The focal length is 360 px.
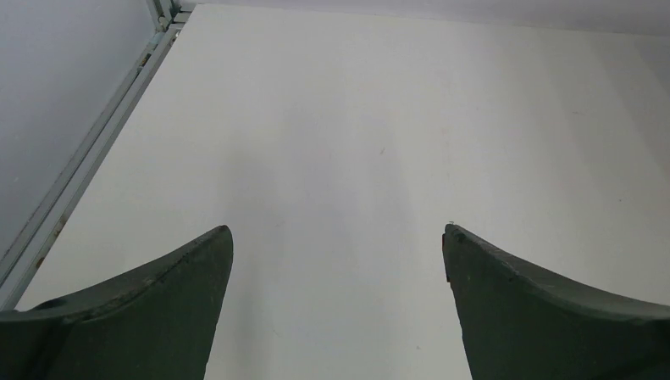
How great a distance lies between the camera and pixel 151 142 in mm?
326

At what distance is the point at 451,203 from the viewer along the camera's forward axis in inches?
11.69

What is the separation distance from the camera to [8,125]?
28.9 cm

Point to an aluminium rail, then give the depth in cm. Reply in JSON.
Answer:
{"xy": [90, 148], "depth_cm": 34.8}

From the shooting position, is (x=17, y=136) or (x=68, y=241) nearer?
(x=68, y=241)

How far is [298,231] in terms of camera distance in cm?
27.6

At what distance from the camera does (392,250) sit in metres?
0.269

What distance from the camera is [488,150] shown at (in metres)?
0.336

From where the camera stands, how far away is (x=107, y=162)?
1.021 feet

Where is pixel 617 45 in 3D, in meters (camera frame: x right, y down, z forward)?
(0.363, -0.186, 0.459)

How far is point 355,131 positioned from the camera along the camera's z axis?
34.4 cm

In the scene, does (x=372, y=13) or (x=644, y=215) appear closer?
(x=644, y=215)

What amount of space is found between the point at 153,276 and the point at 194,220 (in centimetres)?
19.8

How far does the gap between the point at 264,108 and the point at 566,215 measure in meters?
0.286

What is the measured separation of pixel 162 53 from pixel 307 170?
0.260 m

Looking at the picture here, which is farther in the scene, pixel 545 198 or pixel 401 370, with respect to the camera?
pixel 545 198

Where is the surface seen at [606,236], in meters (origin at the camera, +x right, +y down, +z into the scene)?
(0.216, 0.037, 0.283)

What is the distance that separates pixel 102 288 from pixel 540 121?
394 mm
